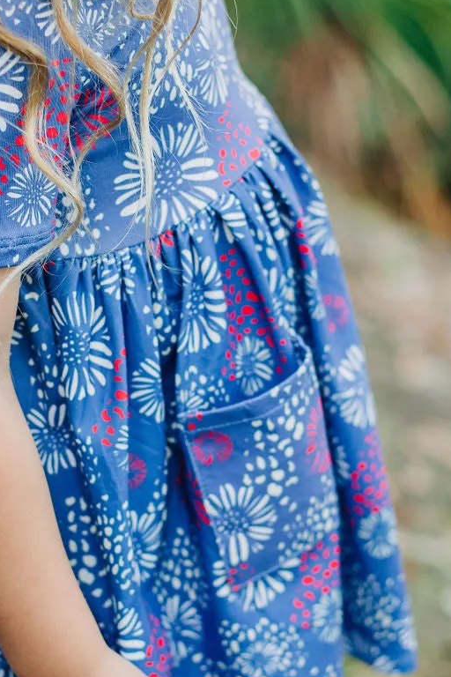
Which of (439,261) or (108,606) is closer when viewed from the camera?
(108,606)

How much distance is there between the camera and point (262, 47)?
516 centimetres

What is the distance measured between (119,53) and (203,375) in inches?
13.0

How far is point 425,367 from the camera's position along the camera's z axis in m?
3.84

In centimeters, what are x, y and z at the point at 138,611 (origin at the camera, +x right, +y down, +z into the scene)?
(-9, 28, 119)

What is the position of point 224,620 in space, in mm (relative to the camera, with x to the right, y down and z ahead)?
(-1, 302, 1269)

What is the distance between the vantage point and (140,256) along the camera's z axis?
1184 mm

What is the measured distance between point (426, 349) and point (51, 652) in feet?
9.87

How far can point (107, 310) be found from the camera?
45.7 inches

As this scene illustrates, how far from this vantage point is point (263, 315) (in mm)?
1272

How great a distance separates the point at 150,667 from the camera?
1213 millimetres

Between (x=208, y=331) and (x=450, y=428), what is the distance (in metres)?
2.42

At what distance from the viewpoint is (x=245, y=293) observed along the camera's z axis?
4.15ft

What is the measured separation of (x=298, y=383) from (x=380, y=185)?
4.19 meters

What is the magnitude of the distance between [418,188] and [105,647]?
14.1 ft

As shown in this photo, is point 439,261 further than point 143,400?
Yes

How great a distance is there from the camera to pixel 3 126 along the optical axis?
101 cm

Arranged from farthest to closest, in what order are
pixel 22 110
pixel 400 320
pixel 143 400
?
1. pixel 400 320
2. pixel 143 400
3. pixel 22 110

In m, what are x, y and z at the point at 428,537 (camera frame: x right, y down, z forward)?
(0.51, 0.50, 3.00)

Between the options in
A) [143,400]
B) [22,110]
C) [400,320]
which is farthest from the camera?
[400,320]

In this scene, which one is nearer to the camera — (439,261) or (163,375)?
(163,375)

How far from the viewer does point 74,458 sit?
3.86 ft

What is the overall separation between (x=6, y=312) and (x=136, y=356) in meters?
0.17
